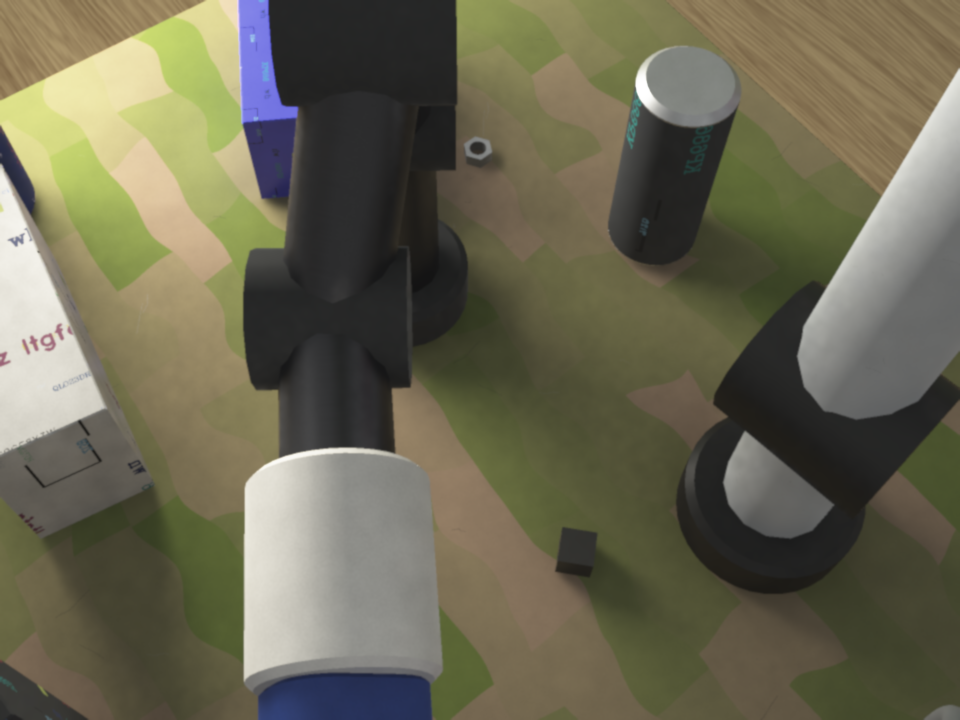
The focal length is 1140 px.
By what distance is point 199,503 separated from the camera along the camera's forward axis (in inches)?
23.71

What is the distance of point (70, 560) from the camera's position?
58.6 cm

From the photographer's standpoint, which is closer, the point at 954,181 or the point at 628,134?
the point at 954,181

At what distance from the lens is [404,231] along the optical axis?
0.572 meters

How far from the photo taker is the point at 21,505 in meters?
0.555

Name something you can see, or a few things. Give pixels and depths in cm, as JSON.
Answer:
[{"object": "block", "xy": [576, 552], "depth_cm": 57.4}]

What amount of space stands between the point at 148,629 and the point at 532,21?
18.13 inches

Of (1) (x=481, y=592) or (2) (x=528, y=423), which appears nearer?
(1) (x=481, y=592)

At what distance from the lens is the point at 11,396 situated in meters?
0.525

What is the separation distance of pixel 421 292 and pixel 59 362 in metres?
0.192

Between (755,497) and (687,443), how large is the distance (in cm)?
8.9

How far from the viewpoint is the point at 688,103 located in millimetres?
563

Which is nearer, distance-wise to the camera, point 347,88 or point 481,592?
point 347,88

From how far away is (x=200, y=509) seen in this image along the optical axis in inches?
23.65

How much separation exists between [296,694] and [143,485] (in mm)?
258

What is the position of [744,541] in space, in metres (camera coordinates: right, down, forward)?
(0.130, 0.089, 0.560)

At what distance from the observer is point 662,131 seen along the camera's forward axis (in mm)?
570

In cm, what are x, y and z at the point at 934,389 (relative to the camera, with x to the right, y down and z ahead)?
(18.0, 1.2, 45.1)
